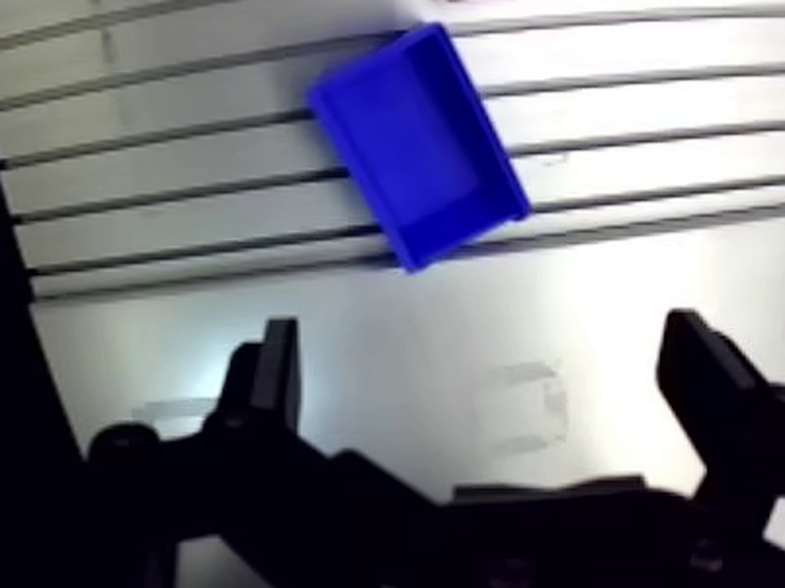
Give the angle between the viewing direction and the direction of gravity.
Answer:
about 25 degrees
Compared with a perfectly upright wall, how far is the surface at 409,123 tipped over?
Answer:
about 87 degrees
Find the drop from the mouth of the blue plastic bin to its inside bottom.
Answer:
about 7.0 centimetres
